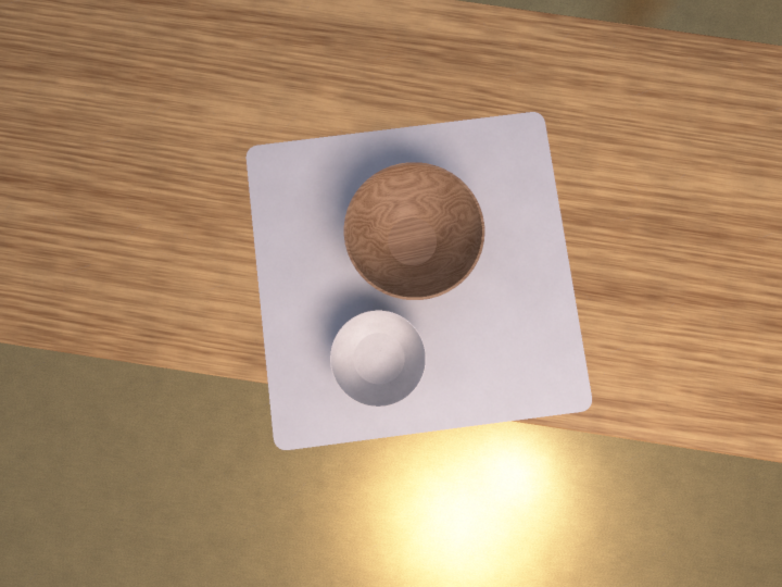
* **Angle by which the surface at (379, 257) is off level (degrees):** 44°
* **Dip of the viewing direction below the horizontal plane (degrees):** 83°
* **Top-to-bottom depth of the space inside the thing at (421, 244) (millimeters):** 65 millimetres
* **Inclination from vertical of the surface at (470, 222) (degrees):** 33°
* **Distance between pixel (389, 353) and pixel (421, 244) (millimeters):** 158 millimetres
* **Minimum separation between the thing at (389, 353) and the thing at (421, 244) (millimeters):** 22 millimetres
